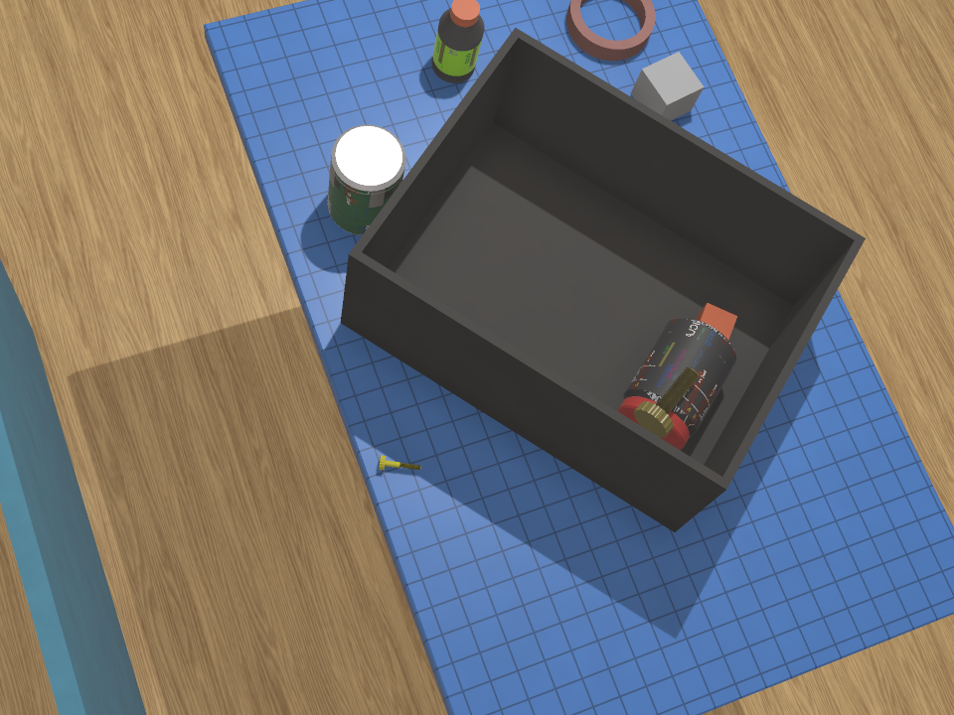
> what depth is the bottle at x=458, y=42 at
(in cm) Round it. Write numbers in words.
one hundred forty-four centimetres
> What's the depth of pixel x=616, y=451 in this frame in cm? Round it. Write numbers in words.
one hundred twenty-eight centimetres
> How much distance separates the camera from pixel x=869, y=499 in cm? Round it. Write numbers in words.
one hundred forty-one centimetres
